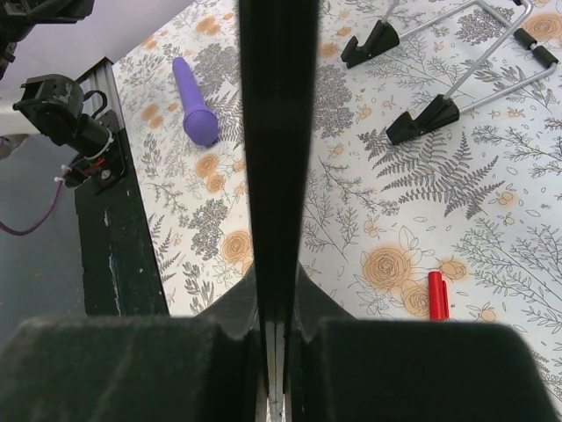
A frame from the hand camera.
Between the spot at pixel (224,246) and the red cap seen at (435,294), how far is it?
Approx. 234 mm.
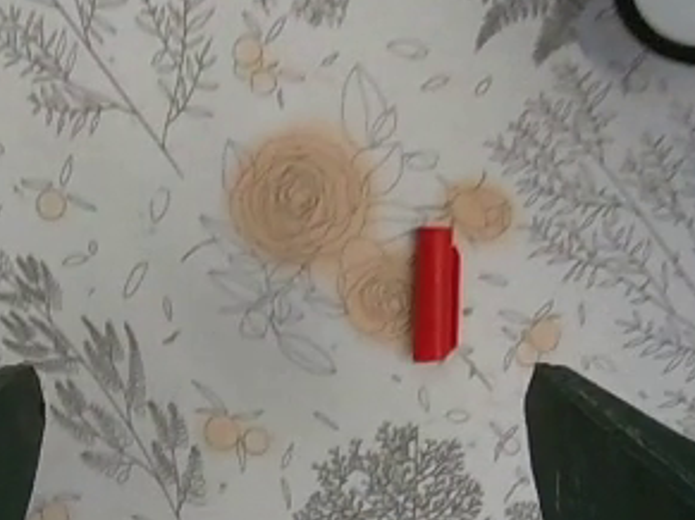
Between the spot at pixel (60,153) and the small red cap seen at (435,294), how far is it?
Approx. 124 mm.
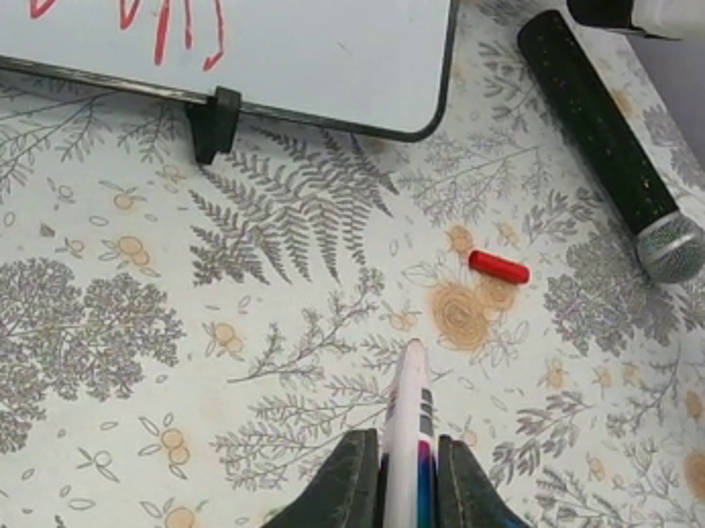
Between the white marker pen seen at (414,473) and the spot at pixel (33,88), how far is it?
Approx. 341 mm.
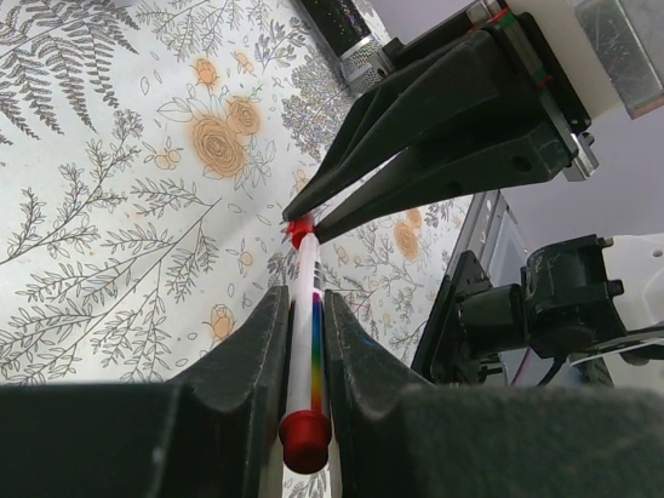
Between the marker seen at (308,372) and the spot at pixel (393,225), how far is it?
Approx. 358 mm.
